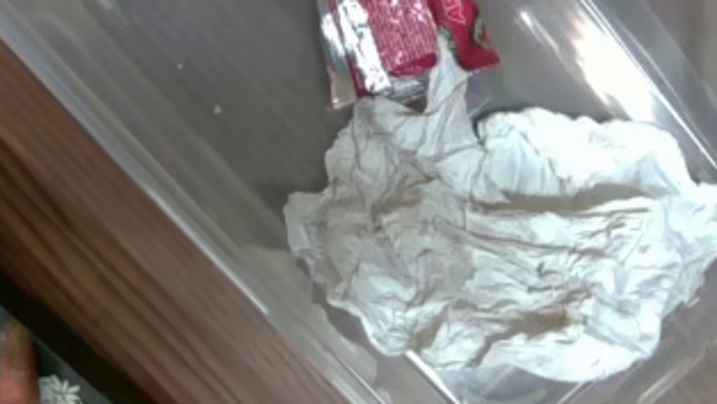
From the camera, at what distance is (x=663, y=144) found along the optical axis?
1.026 feet

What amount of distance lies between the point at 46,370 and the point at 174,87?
129 millimetres

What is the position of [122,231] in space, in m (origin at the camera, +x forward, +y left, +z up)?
(0.315, 0.098, -0.013)

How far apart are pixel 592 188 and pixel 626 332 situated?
0.061 meters

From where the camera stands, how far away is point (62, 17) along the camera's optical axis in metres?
0.301

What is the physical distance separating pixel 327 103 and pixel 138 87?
0.250ft

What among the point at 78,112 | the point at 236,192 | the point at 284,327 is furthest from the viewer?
the point at 236,192

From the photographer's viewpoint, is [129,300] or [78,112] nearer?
[78,112]

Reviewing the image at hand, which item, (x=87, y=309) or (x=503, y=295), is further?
(x=87, y=309)

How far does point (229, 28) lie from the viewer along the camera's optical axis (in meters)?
0.307

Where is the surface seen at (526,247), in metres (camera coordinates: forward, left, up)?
(0.290, -0.067, -0.018)

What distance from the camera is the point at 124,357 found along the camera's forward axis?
1.045ft

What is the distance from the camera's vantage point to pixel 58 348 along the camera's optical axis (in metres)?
0.315

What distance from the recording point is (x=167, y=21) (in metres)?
0.305

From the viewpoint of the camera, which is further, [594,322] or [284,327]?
[594,322]

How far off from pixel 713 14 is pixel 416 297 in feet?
0.586

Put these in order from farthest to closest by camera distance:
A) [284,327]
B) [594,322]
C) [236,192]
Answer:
[236,192] > [594,322] > [284,327]

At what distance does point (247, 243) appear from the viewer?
312 millimetres

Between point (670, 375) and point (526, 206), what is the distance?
0.113 meters

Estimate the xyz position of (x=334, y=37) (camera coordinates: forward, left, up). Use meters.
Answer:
(0.299, 0.009, 0.065)

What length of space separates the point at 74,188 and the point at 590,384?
0.238 meters

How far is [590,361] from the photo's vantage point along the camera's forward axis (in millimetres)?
289

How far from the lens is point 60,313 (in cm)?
31.5
